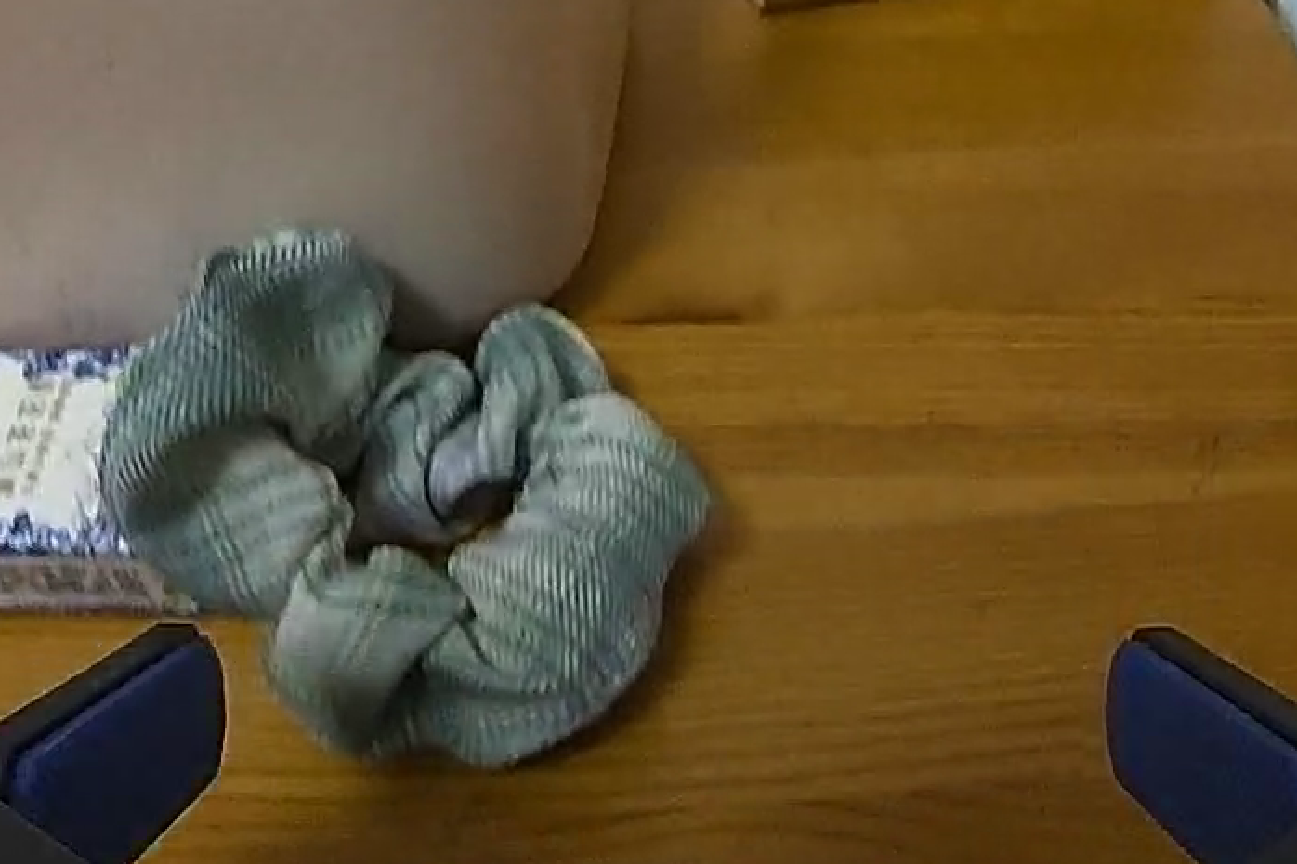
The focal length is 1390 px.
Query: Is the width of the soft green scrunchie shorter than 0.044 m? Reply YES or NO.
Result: NO.
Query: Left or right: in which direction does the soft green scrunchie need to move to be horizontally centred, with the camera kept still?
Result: Right.
